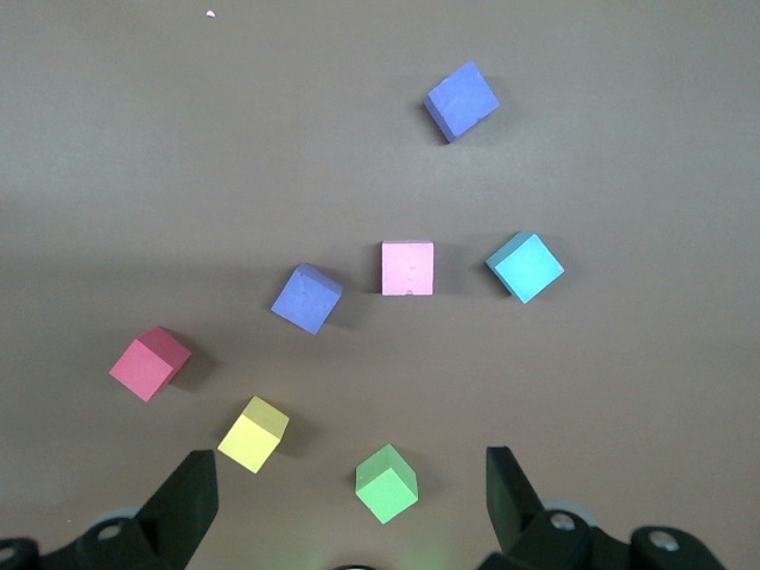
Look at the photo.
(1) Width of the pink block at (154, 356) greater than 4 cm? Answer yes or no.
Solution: Yes.
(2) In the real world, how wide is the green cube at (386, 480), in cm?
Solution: ~7.6 cm.
